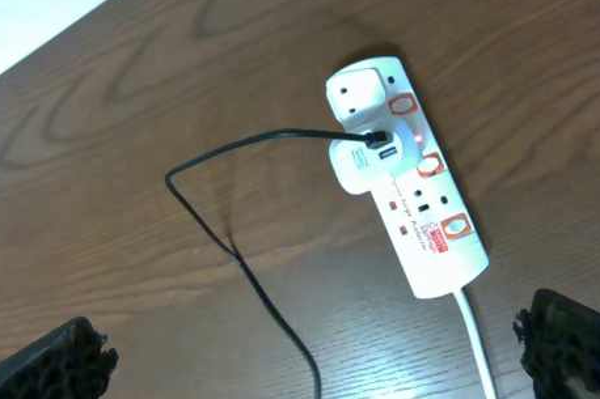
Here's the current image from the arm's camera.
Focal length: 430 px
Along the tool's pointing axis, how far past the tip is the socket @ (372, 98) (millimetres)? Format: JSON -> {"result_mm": 282}
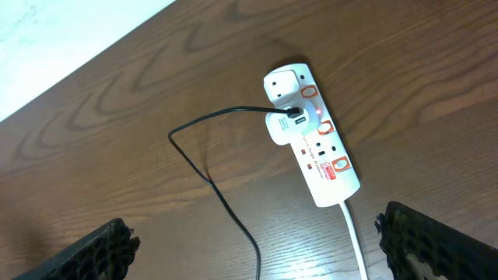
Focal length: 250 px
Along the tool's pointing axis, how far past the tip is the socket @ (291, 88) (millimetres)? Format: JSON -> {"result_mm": 282}
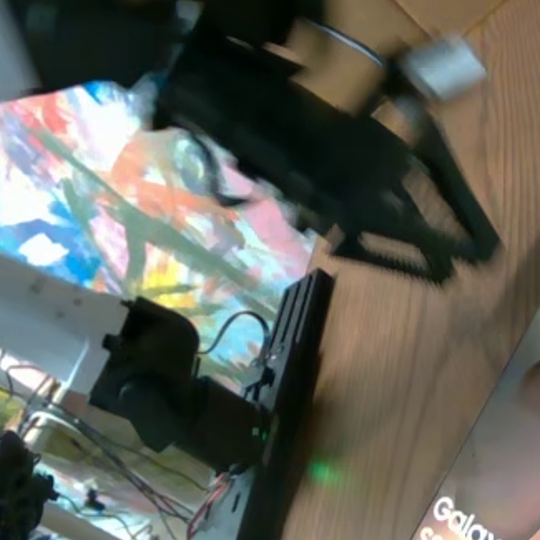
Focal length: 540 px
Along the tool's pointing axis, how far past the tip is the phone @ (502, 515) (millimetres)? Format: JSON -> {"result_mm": 115}
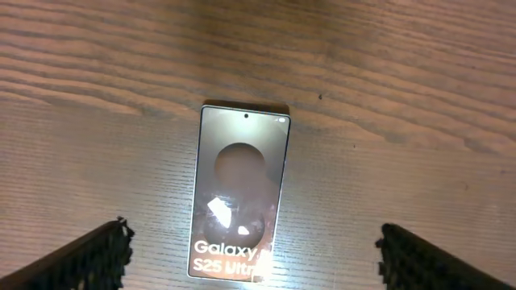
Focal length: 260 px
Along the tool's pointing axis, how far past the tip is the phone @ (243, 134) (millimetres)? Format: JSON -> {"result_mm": 132}
